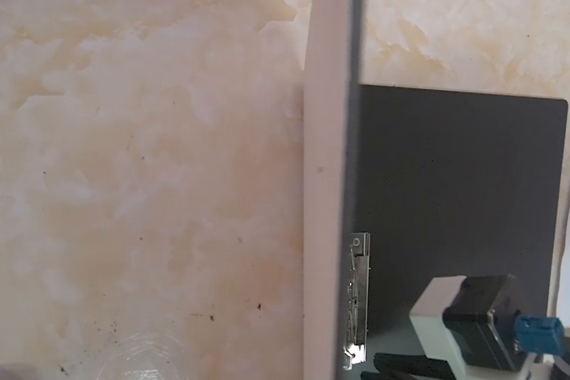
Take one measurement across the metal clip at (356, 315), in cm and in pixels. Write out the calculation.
Real span ≈ 10.1 cm
Edges: (354, 364), (360, 232)
Span in pixels = √((360 − 354)² + (364 − 232)²) = 132 px
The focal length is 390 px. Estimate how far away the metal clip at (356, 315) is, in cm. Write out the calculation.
Distance = focal length × real span / span in pixels = 390 × 10.1 / 132 = 29.8 cm
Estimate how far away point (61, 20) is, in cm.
21.9
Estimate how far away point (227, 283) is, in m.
0.271
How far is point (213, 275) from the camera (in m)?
0.267
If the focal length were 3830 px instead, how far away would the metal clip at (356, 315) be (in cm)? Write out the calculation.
Distance = focal length × real span / span in pixels = 3830 × 10.1 / 132 = 293.1 cm
